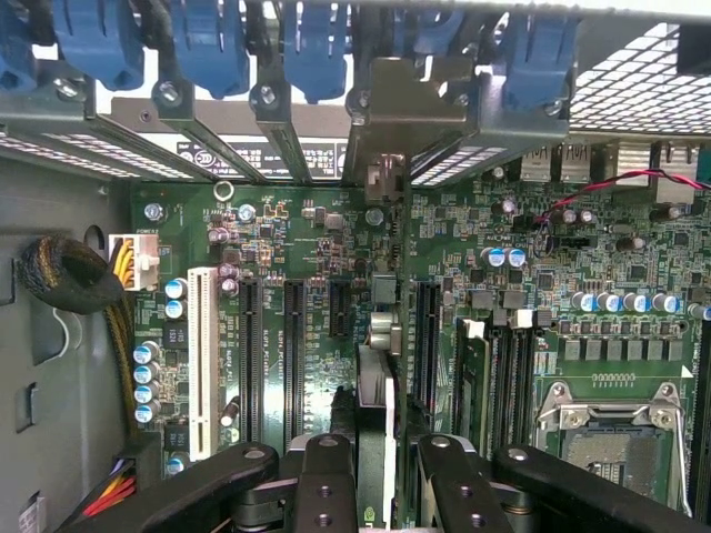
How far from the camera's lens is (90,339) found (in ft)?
0.58

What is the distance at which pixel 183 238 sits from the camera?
198mm

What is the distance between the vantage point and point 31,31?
0.273 feet

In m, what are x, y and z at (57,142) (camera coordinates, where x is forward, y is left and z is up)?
(0.112, 0.077, 0.033)

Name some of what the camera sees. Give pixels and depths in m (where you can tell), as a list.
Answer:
- green motherboard (279, 240): 0.201 m
- CPU socket (616, 426): 0.213 m
- gpu (377, 388)

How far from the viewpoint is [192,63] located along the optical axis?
3.07 inches

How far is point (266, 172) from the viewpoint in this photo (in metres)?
0.19

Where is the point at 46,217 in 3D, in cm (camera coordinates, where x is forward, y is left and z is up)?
(14.9, 10.7, 1.9)

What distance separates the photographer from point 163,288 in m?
0.20

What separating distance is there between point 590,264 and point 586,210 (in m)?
0.03

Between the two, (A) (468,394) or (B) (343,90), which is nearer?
(B) (343,90)

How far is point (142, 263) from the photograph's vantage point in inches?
7.08

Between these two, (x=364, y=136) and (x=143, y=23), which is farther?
(x=364, y=136)

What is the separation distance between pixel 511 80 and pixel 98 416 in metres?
0.20

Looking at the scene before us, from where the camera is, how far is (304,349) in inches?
8.06

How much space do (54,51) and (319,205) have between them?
12.3cm

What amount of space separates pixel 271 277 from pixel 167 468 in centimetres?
10.1
